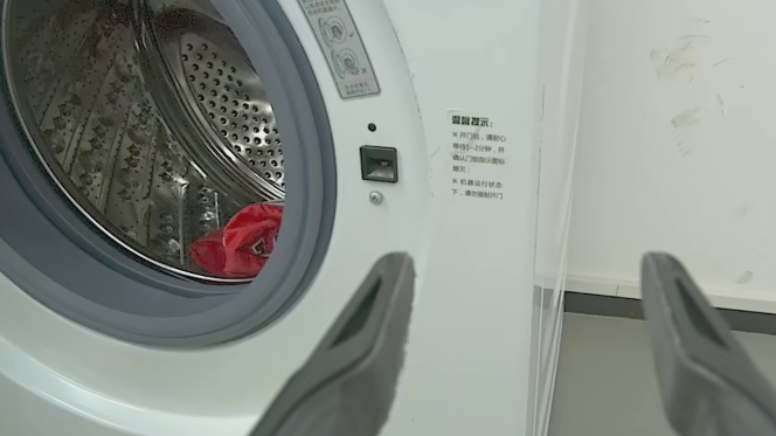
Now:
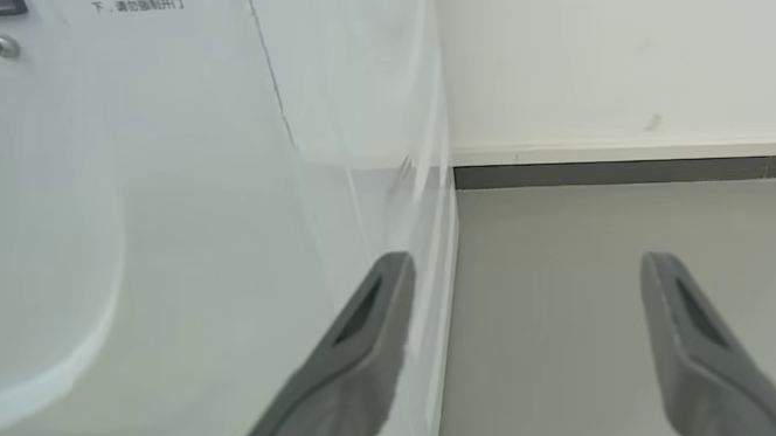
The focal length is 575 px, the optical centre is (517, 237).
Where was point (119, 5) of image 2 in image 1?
[467, 192]
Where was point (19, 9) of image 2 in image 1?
[393, 179]
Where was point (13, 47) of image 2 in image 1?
[380, 198]
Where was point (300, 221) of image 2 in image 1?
[523, 327]
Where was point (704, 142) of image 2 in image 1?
out of view
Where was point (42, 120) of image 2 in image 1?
[376, 241]
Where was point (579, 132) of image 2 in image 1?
hidden
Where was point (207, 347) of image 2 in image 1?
[426, 405]
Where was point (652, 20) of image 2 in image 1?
[753, 192]
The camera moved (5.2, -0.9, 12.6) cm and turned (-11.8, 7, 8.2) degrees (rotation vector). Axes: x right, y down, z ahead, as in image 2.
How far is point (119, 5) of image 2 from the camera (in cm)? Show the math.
Same point in image 1: (467, 192)
Lens distortion: small
Without the rotation = (467, 192) rotated by (11.8, -7, -8.2) degrees = (377, 81)
Parallax in x = 377 - 119 = 258 px
Pixels from centre = 377 - 517 = -140 px
Depth = (focal length * move right - pixels from centre * move ahead) / parallax = (575 * 5.2 - (-140) * 12.6) / 258 = (2990 - (-1764)) / 258 = 4754 / 258 = 18.4 cm
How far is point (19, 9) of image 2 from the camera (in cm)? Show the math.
Same point in image 1: (393, 179)
Lens distortion: too large to triangulate
Depth by eye ~ 19.7 cm
